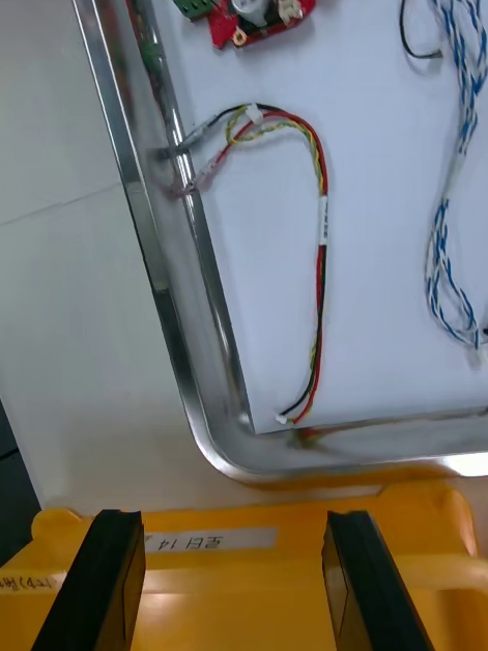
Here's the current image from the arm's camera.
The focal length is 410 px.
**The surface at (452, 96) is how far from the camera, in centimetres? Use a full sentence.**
The distance between the camera and the surface at (452, 96) comes out to 18.1 centimeters.

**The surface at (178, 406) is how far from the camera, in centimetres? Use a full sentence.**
The distance between the camera and the surface at (178, 406) comes out to 25.4 centimeters.

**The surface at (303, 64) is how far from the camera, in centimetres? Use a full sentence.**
The distance between the camera and the surface at (303, 64) comes out to 19.2 centimeters.

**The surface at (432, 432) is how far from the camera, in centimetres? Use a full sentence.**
The distance between the camera and the surface at (432, 432) comes out to 20.5 centimeters.

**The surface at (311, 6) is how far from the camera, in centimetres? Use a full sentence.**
The distance between the camera and the surface at (311, 6) comes out to 17.6 centimeters.

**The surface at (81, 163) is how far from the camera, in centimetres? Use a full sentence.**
The distance between the camera and the surface at (81, 163) comes out to 23.1 centimeters.

